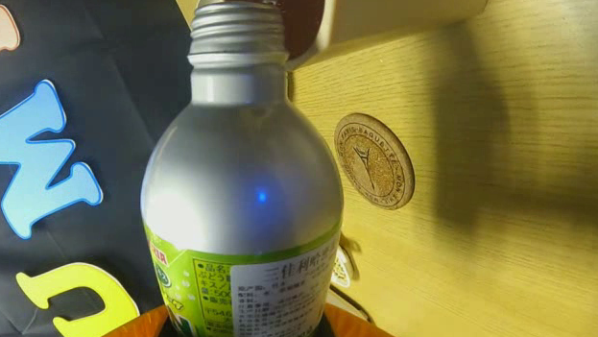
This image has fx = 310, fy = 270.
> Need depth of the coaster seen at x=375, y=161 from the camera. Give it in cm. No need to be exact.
The depth is 27 centimetres.
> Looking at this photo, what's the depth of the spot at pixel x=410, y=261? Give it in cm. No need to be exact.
Approximately 29 centimetres.
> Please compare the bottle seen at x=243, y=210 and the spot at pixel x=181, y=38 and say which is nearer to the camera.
Going with the bottle seen at x=243, y=210.
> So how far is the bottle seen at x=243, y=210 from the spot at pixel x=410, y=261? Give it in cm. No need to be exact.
About 27 centimetres.
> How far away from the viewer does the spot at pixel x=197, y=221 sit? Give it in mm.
72 millimetres.
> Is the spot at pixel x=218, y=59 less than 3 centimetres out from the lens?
no
